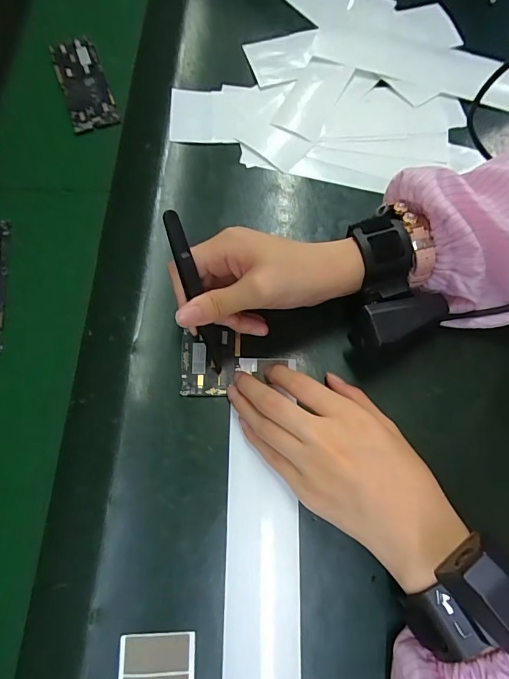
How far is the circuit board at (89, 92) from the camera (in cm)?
39.7
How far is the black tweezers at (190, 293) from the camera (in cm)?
27.1
